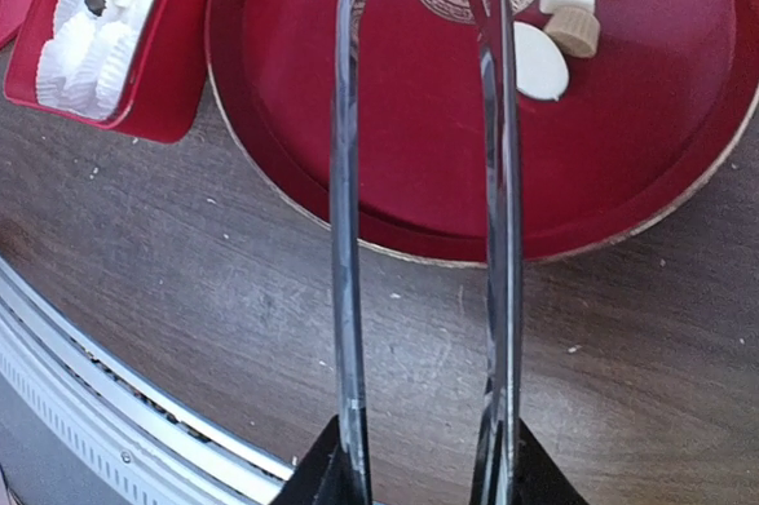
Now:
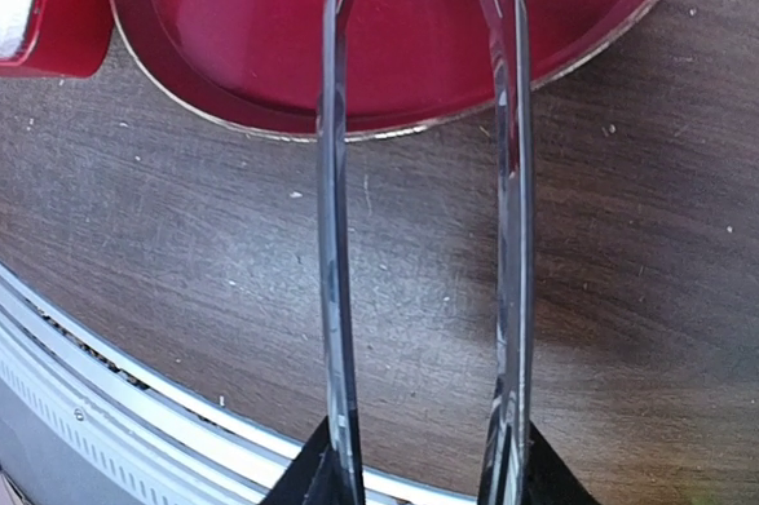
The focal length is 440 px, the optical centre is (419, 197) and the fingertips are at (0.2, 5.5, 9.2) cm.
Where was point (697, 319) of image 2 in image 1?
[711, 408]
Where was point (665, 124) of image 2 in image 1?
[702, 259]
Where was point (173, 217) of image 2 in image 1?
[264, 298]
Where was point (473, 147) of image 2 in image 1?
[554, 272]
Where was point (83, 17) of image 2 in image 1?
[172, 89]
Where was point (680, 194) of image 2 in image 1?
[707, 314]
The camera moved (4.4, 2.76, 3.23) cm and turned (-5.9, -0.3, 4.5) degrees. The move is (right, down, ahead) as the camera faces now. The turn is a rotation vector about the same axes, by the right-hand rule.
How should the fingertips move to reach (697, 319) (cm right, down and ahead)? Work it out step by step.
Match in image 1: (711, 408)
Lens distortion: too large to triangulate
Estimated depth ≈ 14.4 cm
Right of the camera ≈ 10.9 cm
Down from the camera ≈ 4.8 cm
Offset = (right, down, depth) - fingertips = (10.9, 4.8, 14.4) - (0.2, 5.5, 9.2) = (10.7, -0.7, 5.2) cm
Between the fingers? no
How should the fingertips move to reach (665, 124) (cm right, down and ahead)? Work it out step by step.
Match in image 1: (702, 259)
Lens distortion: too large to triangulate
Estimated depth ≈ 14.5 cm
Right of the camera ≈ 9.2 cm
Down from the camera ≈ -2.7 cm
Offset = (right, down, depth) - fingertips = (9.2, -2.7, 14.5) - (0.2, 5.5, 9.2) = (9.0, -8.2, 5.3) cm
Between the fingers? no
